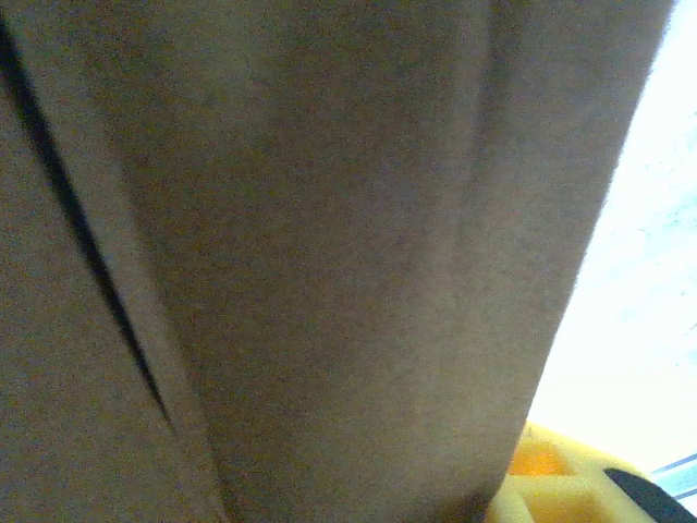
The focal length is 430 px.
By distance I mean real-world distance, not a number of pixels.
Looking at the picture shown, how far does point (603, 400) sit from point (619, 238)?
0.335 ft

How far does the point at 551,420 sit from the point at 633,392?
1.78 inches

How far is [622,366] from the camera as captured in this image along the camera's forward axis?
0.21m

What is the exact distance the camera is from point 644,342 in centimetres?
20.1

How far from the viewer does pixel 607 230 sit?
174mm

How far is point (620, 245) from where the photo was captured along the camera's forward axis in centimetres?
17.6

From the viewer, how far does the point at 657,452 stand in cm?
24.1

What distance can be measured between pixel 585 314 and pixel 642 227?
48 millimetres

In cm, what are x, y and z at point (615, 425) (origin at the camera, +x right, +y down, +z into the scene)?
(14.9, 9.1, 23.5)

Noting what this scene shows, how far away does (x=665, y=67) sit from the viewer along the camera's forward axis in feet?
0.46

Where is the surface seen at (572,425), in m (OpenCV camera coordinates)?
(0.127, 0.094, 0.242)

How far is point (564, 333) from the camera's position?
207 millimetres

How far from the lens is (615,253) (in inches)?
7.04

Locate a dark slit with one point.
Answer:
[96, 263]
